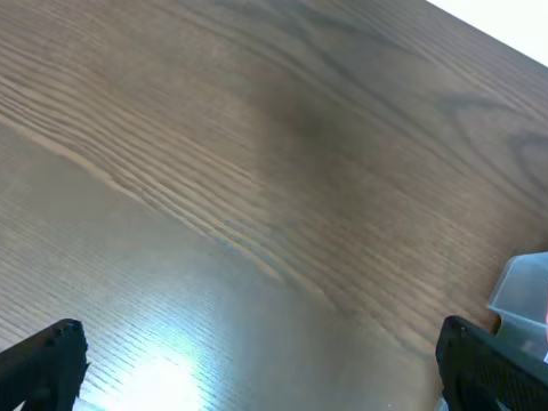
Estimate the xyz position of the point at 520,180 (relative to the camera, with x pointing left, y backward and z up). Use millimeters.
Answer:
(-270, -422, 27)

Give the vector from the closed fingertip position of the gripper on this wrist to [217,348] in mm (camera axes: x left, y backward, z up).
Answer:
(49, -263, -106)

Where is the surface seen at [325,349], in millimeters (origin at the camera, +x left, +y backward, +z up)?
(-51, -373, -144)

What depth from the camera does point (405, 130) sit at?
0.41 meters

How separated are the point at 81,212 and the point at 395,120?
13.48 inches

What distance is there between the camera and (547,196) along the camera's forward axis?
424mm

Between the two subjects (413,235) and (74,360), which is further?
(413,235)

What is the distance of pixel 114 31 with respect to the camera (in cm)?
38.2

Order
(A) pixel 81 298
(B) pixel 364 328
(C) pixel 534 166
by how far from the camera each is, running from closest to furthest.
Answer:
(A) pixel 81 298, (B) pixel 364 328, (C) pixel 534 166

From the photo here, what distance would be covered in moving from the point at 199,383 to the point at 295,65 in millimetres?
341

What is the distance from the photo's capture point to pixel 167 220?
36.6 cm

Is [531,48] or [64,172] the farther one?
[531,48]

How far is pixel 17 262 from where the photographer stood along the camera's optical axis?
343 millimetres

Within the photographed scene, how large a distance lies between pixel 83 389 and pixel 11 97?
299 millimetres

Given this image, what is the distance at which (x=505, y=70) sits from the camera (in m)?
0.44

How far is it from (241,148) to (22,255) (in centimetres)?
24.0

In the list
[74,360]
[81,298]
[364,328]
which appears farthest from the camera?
[364,328]

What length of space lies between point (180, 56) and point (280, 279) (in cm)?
25.6

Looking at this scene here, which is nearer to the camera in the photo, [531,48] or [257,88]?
[257,88]

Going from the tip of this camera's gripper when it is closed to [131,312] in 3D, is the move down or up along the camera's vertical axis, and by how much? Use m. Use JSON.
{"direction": "down", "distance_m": 0.070}

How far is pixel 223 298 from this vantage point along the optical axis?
1.197 ft

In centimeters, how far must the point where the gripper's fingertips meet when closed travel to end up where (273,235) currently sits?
28.4

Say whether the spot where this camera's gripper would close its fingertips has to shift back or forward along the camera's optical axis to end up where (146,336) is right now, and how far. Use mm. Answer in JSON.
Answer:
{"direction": "forward", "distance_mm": 256}

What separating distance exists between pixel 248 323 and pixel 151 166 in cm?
18.6

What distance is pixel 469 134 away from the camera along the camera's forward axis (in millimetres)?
421

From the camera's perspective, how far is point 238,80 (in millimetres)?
394

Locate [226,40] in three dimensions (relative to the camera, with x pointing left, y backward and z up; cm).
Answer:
(5.2, -39.7, 17.8)
